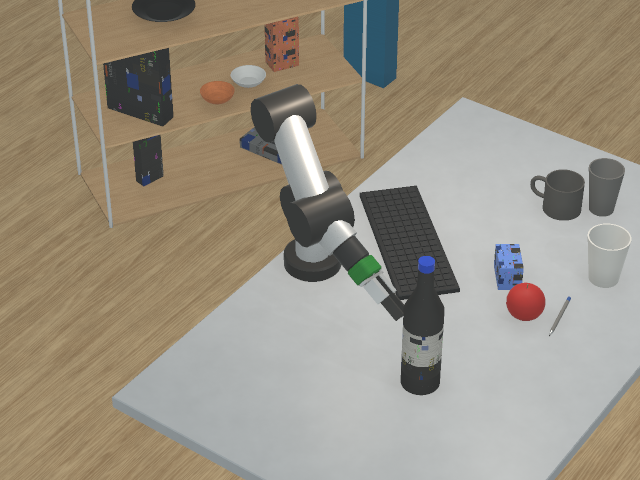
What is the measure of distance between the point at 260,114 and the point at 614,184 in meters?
0.791

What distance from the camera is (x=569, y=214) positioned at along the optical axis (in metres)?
3.502

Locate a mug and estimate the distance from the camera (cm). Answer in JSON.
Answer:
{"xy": [561, 194], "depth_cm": 346.9}

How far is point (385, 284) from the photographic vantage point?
3.140m

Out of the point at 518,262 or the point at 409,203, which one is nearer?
the point at 518,262

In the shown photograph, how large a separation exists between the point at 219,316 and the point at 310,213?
0.323m

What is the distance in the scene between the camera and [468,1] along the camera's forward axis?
6024 mm

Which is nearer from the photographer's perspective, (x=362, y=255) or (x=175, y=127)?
(x=362, y=255)

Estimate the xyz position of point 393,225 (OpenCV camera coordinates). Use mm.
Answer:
(158, -31, 3470)

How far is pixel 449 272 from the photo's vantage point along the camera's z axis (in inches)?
131.81

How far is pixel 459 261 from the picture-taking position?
133.96 inches

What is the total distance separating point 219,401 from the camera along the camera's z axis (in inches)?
121.13

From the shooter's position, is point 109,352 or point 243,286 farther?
point 109,352

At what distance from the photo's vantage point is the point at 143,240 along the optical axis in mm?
4918

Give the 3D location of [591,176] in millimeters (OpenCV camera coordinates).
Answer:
(582, -136, 3468)

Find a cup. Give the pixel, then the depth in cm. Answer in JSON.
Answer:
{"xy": [604, 185], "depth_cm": 345.8}

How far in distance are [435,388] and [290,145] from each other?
0.555 metres

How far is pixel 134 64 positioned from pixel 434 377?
6.628 ft

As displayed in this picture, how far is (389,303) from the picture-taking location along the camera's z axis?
10.219 feet
